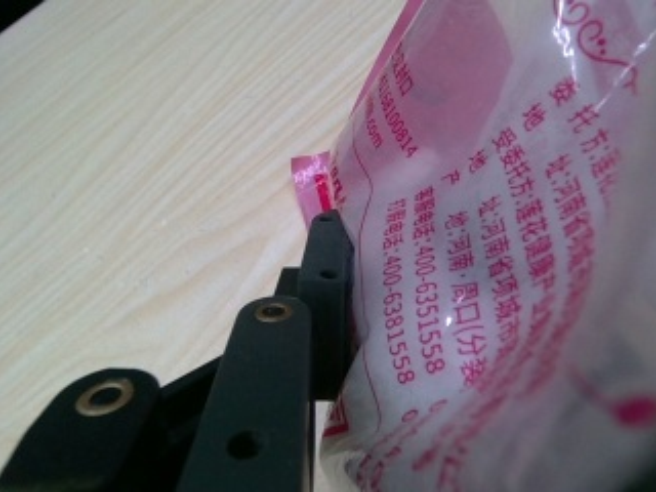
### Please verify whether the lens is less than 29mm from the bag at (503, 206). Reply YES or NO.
NO

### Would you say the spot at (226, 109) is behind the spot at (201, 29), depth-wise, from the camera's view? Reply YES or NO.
NO

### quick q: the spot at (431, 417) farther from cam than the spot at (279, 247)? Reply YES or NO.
NO

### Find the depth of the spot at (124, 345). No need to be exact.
174mm

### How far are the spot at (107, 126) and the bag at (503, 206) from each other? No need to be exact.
244mm

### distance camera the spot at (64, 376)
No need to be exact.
178mm

